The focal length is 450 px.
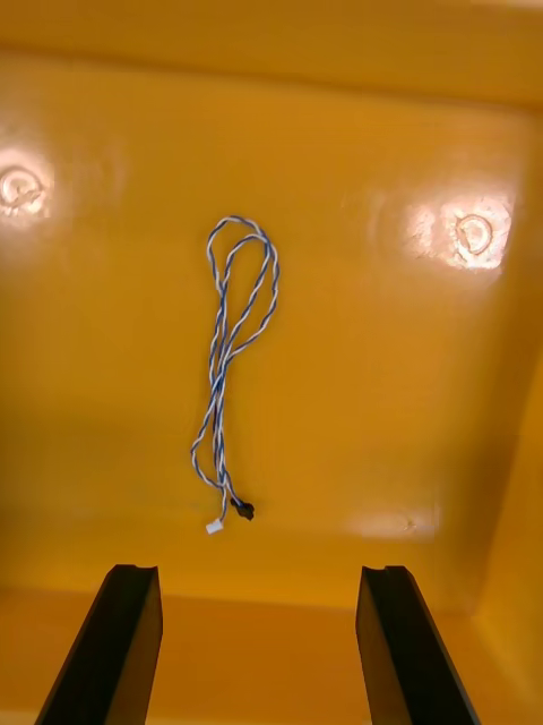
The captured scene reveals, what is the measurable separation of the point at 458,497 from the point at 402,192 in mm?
162

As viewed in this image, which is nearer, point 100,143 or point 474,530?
point 100,143

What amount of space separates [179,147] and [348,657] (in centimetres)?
26.4

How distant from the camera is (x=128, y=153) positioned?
196 mm

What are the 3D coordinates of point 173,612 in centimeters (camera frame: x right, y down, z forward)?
(-4.9, 13.9, 24.6)

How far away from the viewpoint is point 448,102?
0.638 feet

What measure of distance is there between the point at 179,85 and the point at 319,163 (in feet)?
0.226

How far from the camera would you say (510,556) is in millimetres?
239

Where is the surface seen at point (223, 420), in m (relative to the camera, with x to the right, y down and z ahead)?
(-0.019, 0.030, 0.227)

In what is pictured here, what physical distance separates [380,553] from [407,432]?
0.073 metres

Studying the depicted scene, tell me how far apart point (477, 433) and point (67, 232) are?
0.743ft

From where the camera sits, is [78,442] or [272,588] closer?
[78,442]

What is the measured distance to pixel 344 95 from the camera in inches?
7.59

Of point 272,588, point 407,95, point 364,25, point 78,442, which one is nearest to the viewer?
point 364,25

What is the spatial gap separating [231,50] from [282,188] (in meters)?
0.058

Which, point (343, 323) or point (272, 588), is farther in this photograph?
point (272, 588)

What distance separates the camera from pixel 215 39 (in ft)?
0.581

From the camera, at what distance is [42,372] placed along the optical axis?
21.9cm

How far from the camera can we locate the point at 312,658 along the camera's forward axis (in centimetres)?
22.8

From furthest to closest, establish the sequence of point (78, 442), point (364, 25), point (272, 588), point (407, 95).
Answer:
1. point (272, 588)
2. point (78, 442)
3. point (407, 95)
4. point (364, 25)

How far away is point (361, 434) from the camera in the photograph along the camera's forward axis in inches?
9.10

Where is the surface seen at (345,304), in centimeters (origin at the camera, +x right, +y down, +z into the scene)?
(4.0, -2.8, 21.5)

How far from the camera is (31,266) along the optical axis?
0.678ft
